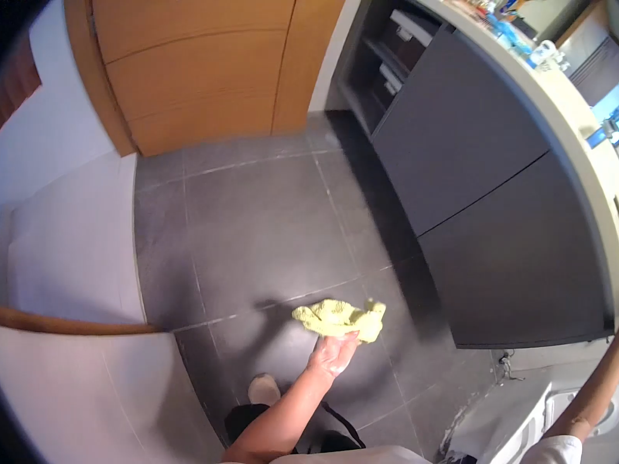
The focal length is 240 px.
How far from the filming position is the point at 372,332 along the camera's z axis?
415mm

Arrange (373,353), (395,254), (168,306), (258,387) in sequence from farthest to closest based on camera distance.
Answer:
(395,254), (373,353), (168,306), (258,387)

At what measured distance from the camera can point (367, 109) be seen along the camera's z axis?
93.5 centimetres

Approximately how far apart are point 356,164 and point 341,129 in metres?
0.23

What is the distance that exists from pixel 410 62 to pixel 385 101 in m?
0.34

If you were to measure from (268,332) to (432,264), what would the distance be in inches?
24.02

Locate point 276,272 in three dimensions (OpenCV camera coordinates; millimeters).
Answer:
(-125, 152, 897)

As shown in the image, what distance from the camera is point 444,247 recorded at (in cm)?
62.3

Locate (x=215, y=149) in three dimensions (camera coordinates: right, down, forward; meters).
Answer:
(-0.440, -0.377, 1.000)

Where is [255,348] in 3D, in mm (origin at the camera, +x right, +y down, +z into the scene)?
(-199, 411, 764)

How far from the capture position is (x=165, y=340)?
62.9 cm

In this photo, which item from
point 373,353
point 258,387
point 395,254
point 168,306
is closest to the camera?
point 258,387

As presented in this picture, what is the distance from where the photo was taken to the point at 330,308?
0.41 m

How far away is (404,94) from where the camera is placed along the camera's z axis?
1.989ft

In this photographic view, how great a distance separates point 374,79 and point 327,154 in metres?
0.43

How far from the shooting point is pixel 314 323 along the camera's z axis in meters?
0.39

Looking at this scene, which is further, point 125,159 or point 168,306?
point 125,159

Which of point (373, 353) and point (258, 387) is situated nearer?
point (258, 387)

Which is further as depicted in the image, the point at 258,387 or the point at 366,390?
the point at 366,390

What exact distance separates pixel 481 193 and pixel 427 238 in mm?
257

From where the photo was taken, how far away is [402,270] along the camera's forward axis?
36.74 inches

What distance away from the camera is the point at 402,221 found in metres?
0.90

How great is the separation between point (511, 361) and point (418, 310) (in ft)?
2.56
